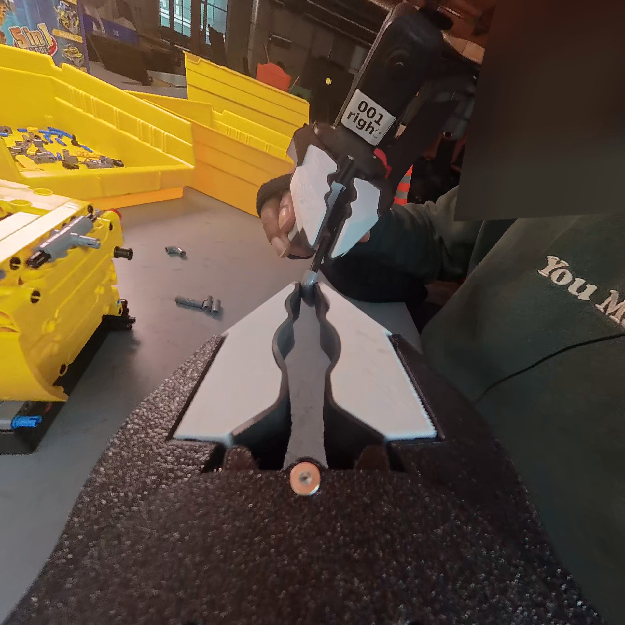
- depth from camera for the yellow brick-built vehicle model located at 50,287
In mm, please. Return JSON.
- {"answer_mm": 107}
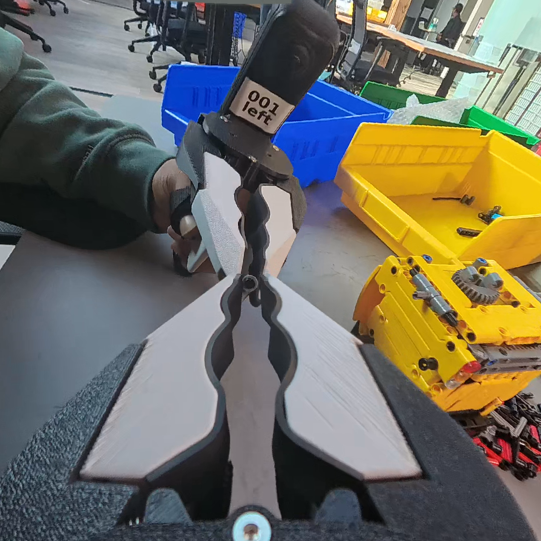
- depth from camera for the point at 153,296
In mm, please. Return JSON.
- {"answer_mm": 291}
